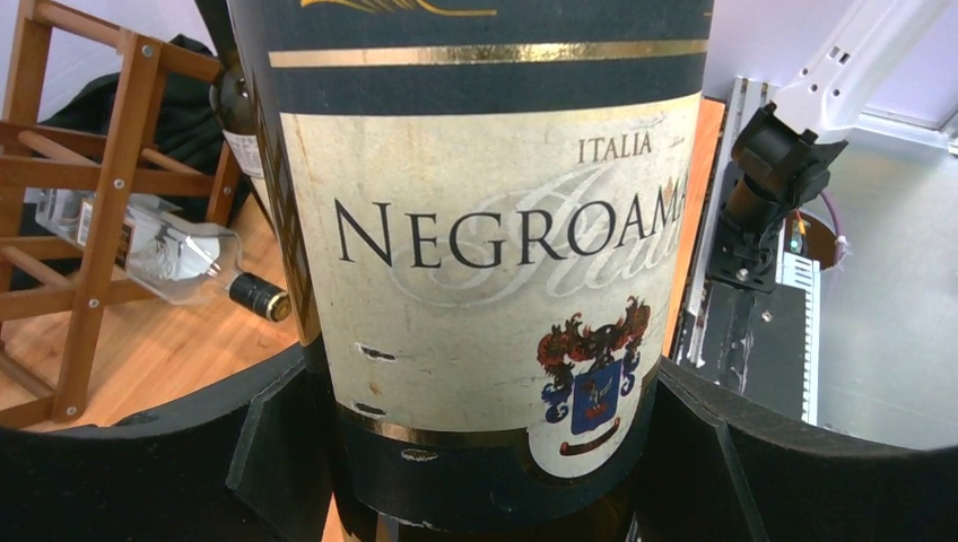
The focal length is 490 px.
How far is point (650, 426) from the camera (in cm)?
10.4
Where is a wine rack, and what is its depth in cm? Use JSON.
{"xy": [107, 166], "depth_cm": 36.8}
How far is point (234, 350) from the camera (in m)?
0.473
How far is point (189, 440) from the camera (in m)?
0.063
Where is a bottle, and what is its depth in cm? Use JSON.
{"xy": [477, 123], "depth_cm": 5.5}
